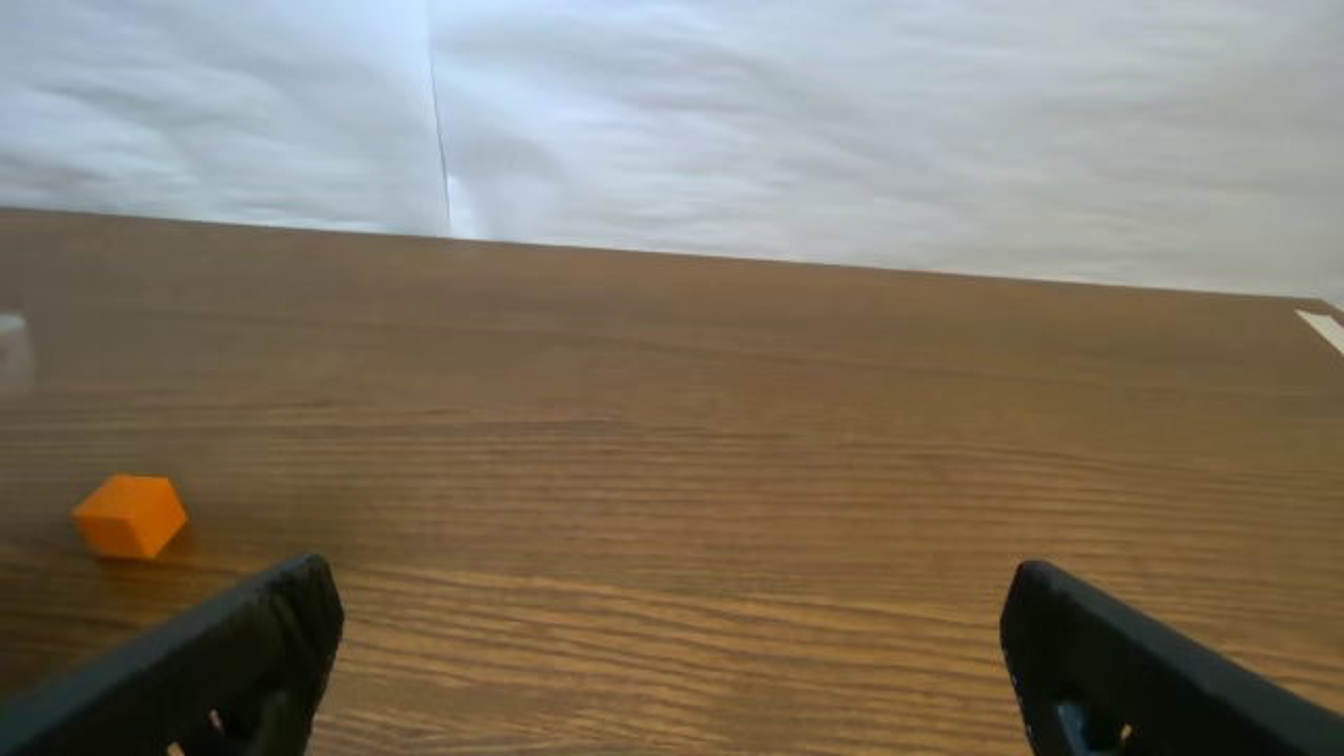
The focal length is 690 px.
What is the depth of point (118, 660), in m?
0.070
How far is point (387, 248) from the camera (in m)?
0.618
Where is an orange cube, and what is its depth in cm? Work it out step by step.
Position in the image: (129, 515)
Opposite edges: (129, 475), (129, 557)
Apparent span = 557 − 475 = 82 px
Real span ≈ 3.7 cm
Depth = focal length × real span / apparent span = 690 × 3.7 / 82 = 31.1 cm
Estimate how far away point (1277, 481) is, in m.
0.401
